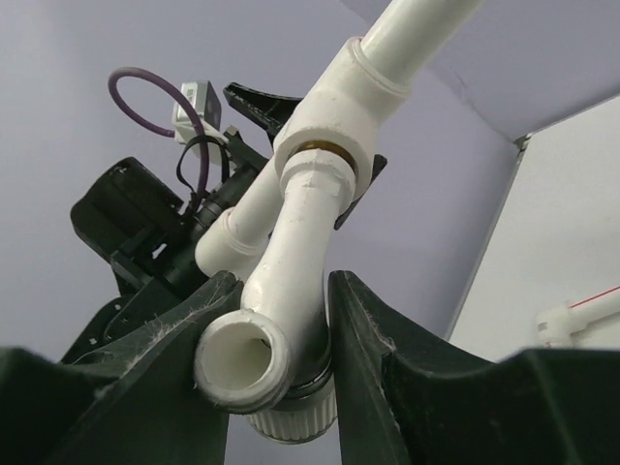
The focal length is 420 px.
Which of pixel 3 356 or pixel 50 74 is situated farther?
pixel 50 74

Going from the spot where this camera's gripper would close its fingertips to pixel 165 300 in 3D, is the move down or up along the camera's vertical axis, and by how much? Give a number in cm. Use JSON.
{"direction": "down", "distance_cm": 2.7}

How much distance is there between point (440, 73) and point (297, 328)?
2.620 feet

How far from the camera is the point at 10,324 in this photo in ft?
1.54

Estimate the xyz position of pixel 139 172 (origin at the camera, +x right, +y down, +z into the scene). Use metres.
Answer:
(-0.123, -0.043, 0.297)

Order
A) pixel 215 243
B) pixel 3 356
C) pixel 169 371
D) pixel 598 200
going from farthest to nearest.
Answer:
pixel 598 200 > pixel 215 243 > pixel 169 371 > pixel 3 356

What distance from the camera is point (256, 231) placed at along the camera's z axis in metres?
0.23

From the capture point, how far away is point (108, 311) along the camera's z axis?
0.26 metres

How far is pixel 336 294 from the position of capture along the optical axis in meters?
0.12

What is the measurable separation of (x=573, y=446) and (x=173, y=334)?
0.241 feet

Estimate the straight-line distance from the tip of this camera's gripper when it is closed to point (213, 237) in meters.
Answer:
0.11

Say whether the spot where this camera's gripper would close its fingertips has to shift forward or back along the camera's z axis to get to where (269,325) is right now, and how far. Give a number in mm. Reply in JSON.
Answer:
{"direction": "back", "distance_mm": 55}

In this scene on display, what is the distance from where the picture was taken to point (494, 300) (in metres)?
0.61

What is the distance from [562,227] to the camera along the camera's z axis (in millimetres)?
591

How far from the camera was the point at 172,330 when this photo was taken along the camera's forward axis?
8.8cm

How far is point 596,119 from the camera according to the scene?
0.67 m

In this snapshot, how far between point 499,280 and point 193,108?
0.51m

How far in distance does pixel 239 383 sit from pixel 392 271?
61.4 cm

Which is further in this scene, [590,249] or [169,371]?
[590,249]

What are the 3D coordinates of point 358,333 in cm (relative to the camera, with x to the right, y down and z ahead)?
(1.1, 2.2, 9.3)

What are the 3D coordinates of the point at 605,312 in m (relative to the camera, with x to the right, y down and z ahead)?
(0.311, 0.084, 0.449)

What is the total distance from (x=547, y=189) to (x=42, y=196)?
28.55 inches

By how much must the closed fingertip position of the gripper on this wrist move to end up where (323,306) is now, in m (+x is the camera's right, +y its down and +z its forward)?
(0.013, 0.003, -0.033)

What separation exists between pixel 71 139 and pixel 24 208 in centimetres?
10.6

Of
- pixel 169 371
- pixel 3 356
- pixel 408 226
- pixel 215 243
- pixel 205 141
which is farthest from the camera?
pixel 408 226

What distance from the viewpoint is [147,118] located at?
57.0 centimetres

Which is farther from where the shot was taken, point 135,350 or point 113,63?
point 113,63
